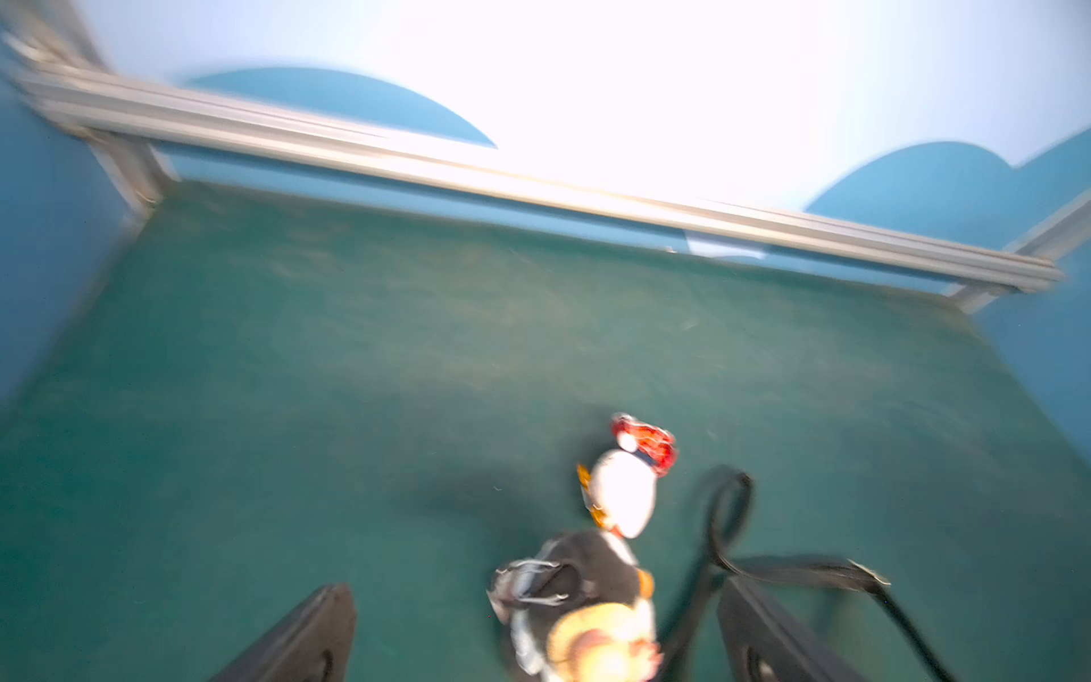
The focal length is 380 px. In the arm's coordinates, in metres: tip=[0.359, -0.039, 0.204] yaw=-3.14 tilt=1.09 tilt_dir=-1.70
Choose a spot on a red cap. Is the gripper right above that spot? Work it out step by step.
Red cap: pixel (650, 443)
Spot straight below the gripper: (472, 612)
Offset right in the picture ~ 0.120 m
Offset up in the picture ~ 0.101 m
Picture right, in the arm's axes = (cos(yaw), sin(yaw)) = (cos(-3.14), sin(-3.14)) = (-1.000, -0.002)
Picture up, in the arm's axes = (-sin(yaw), cos(yaw)) = (0.002, -1.000)
Move = offset right * picture right + offset up * picture up = 0.120 * (-1.000, -0.002) + 0.101 * (0.002, -1.000) = (-0.120, -0.101) m
Target = tip + move = (0.359, -0.039) + (-0.120, -0.101) = (0.239, -0.140) m
Length of the move = sqrt((-0.120)**2 + (-0.101)**2) = 0.157 m
Lined up (within 0.02 m)? 0.157 >= 0.02, so no
